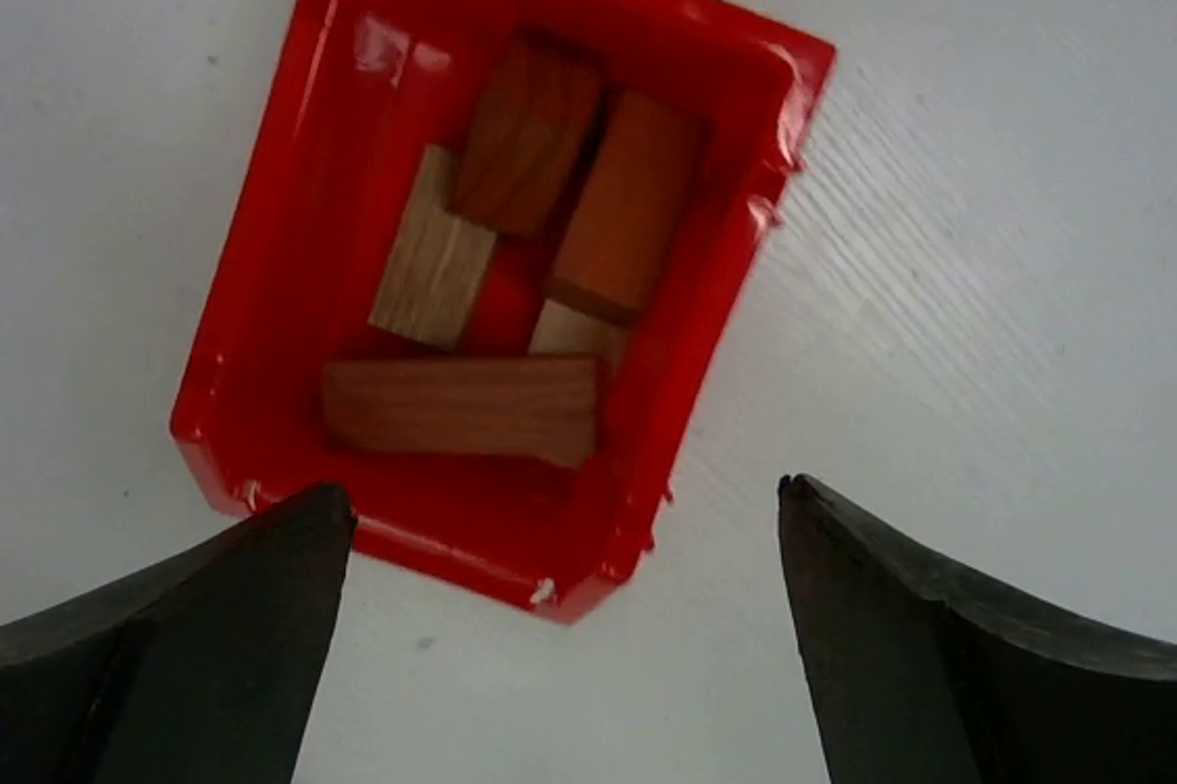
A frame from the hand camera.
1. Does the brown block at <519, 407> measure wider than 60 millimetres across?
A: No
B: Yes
A
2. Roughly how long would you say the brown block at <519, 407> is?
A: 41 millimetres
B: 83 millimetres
B
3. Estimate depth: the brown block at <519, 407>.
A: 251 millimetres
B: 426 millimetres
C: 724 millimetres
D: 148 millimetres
A
